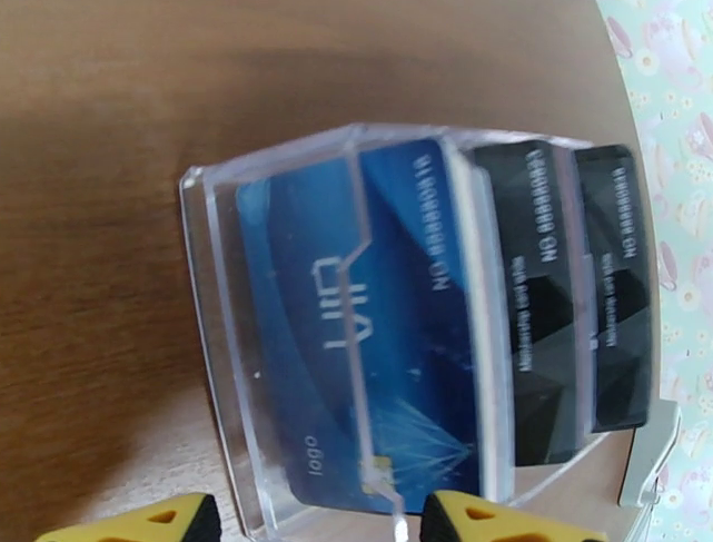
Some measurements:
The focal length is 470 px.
The spot at pixel [60, 403] sits 8.6 centimetres from the camera.
Seen from the camera, the spot at pixel [556, 368] lies at a depth of 10.4 centimetres.
Going straight from the spot at pixel [338, 159] to the spot at pixel [60, 403] covers 8.1 centimetres.
From the look of it, the spot at pixel [630, 489] is 36.8 centimetres from the camera.
The depth at the spot at pixel [166, 252] is 10.7 centimetres.
The spot at pixel [584, 319] sits 11.0 centimetres from the camera.
From the lens, the spot at pixel [338, 159] is about 9.1 centimetres away.
